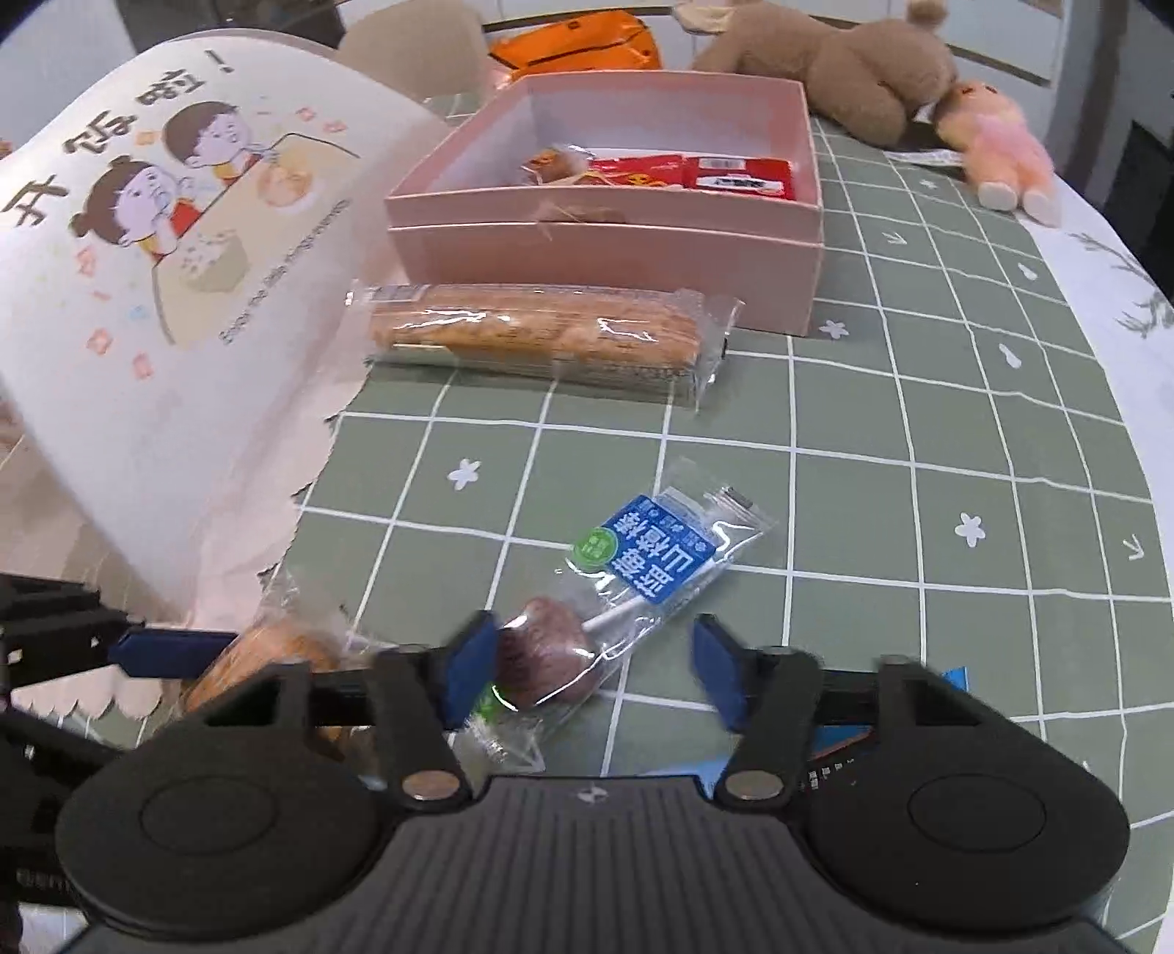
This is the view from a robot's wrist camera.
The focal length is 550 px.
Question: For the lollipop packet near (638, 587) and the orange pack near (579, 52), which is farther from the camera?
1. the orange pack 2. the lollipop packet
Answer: 1

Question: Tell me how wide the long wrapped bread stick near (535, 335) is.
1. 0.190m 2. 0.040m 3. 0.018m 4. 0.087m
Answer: 2

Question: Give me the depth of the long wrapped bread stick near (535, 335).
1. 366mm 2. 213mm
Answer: 2

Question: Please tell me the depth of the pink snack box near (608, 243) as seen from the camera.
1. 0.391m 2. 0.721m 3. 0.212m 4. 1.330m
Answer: 3

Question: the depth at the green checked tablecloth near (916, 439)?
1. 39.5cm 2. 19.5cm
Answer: 2

